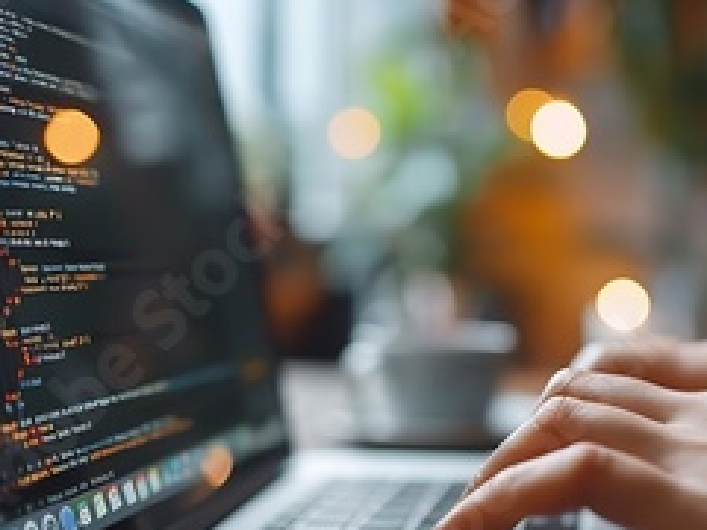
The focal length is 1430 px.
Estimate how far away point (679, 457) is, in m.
0.392
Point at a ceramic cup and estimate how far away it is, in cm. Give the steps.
Position in the image: (425, 381)
Opposite edges: (352, 396), (505, 366)
Size in the image = sqrt((505 - 352)**2 + (396 - 366)**2) = 156 px
Real size ~ 7.9 cm
Depth = focal length * real size / size in the image = 1430 * 7.9 / 156 = 72.4 cm
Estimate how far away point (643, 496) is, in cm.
36.6
